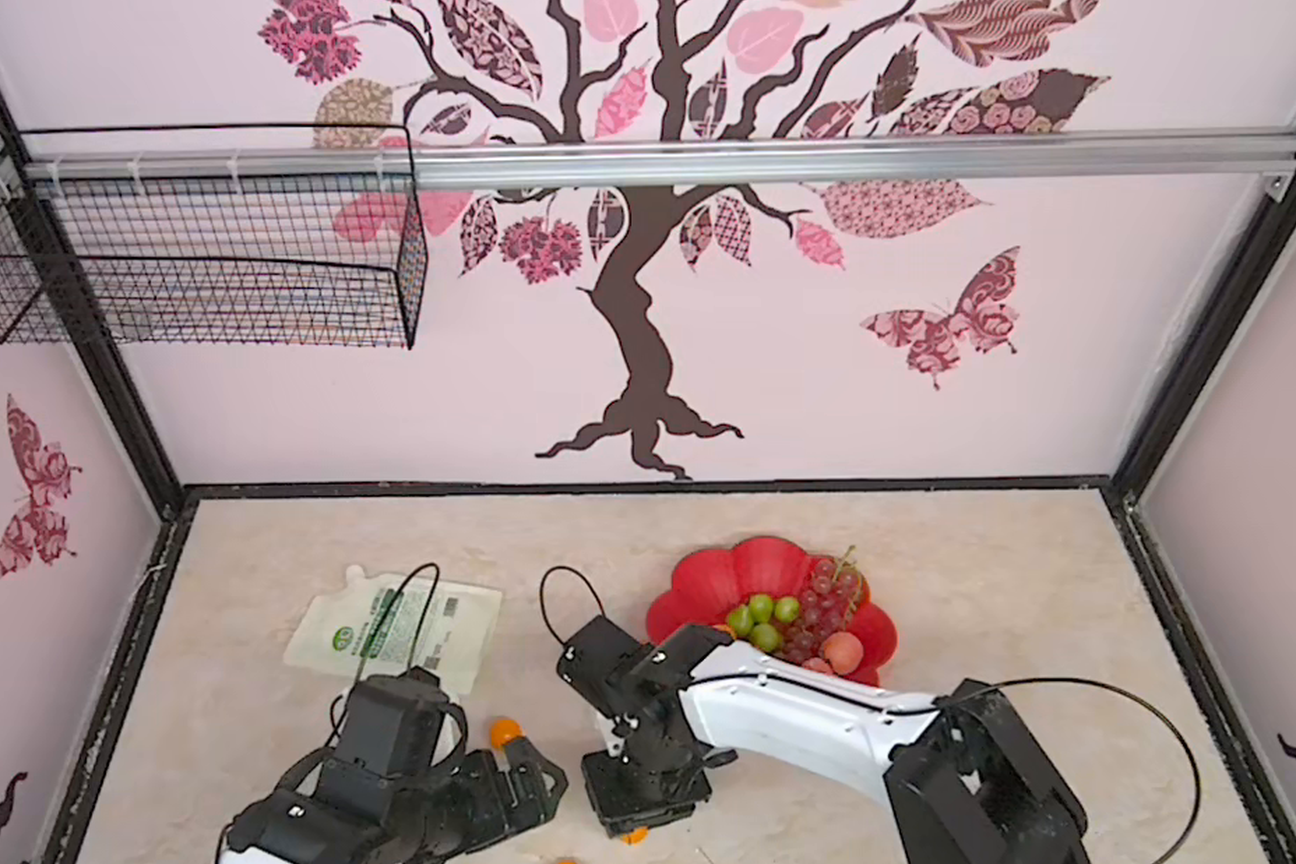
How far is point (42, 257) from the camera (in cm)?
98.1
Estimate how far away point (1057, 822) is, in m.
0.582
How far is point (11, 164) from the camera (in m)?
0.902
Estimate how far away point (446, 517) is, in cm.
121.3
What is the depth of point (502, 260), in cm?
104.7
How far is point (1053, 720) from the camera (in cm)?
103.3
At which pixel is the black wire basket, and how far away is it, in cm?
(172, 261), 122.1 cm
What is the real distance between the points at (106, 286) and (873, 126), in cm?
79.2
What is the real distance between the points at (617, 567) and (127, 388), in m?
0.580
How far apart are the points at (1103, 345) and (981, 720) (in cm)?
76.7
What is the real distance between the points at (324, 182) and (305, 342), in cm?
16.0
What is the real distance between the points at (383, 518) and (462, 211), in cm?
38.5
